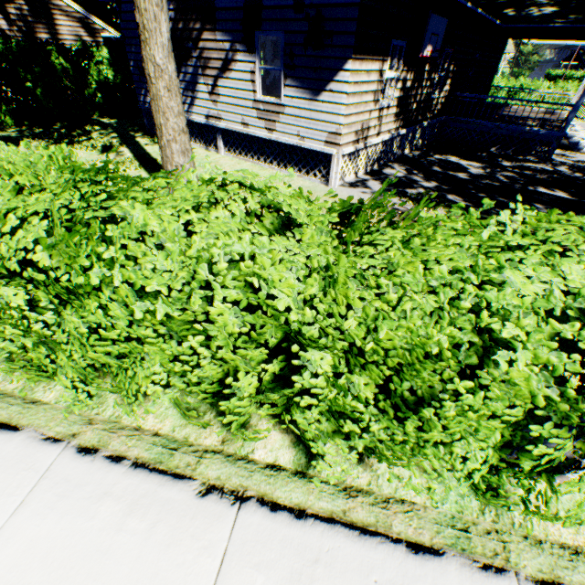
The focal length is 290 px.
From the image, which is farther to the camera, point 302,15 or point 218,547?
point 302,15

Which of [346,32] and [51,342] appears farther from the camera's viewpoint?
[346,32]

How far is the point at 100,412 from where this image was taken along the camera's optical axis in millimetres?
3184

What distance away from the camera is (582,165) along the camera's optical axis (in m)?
12.5

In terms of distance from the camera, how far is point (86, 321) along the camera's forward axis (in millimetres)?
2105

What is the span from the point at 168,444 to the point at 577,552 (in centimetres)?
367

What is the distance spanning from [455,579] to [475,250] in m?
2.50

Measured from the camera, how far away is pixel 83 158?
396 inches

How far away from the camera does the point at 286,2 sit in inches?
285

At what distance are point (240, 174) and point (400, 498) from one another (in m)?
9.36

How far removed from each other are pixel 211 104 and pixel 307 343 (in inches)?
445

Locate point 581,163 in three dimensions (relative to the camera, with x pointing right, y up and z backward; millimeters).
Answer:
(12757, 5704, -12898)

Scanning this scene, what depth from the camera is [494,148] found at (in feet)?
45.8

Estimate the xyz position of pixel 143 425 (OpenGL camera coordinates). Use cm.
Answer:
(-158, -141, -310)

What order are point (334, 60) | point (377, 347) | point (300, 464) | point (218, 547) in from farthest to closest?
1. point (334, 60)
2. point (300, 464)
3. point (218, 547)
4. point (377, 347)

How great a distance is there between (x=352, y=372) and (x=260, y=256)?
50.1 inches

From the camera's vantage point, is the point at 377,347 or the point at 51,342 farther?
the point at 51,342

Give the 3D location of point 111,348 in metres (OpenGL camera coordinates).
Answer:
(-1.41, -0.44, -2.27)

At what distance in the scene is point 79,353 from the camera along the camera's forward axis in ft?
8.34

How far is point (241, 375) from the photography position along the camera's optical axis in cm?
219

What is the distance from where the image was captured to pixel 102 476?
2.63 m

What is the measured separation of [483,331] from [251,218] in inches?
75.7

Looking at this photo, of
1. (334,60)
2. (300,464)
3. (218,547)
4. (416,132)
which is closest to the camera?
(218,547)
